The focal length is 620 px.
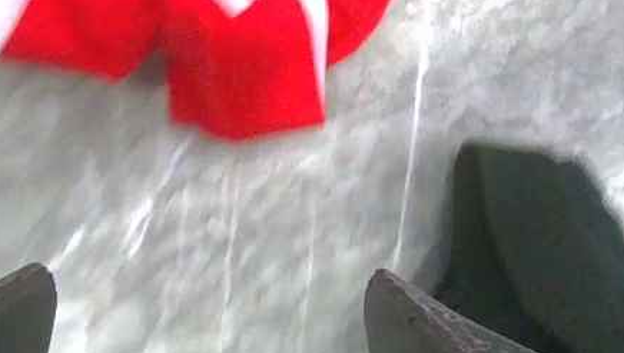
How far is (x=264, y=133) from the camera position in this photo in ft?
0.694

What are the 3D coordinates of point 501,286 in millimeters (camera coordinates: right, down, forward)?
(73, 43, 251)

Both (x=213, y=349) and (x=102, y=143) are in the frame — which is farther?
(x=213, y=349)

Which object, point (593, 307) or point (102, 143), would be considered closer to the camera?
point (102, 143)

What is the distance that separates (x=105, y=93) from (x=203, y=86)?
1.44 inches

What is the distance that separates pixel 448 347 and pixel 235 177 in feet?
0.462

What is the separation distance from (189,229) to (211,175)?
2.1 centimetres

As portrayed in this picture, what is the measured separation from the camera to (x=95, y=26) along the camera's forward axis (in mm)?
173

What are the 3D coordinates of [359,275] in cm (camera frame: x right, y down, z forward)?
(1.9, 4.1, 25.6)

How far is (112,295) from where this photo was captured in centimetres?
20.8

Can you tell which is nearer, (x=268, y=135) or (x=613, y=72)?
(x=268, y=135)

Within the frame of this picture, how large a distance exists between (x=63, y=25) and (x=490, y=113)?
0.182 metres

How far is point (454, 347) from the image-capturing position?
3.76 inches

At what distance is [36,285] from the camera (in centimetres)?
12.9

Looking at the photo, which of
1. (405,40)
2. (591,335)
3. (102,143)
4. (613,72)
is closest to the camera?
(102,143)

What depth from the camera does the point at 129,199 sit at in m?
0.208

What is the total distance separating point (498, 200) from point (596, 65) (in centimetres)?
9.0

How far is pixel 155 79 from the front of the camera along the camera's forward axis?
0.207 metres

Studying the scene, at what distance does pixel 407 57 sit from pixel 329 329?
0.372ft

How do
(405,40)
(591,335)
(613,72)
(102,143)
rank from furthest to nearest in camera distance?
(613,72), (405,40), (591,335), (102,143)

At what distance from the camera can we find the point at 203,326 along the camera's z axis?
22.6cm

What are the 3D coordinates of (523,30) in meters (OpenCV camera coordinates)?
(0.089, -0.062, 0.280)

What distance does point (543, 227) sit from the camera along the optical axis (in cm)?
25.6
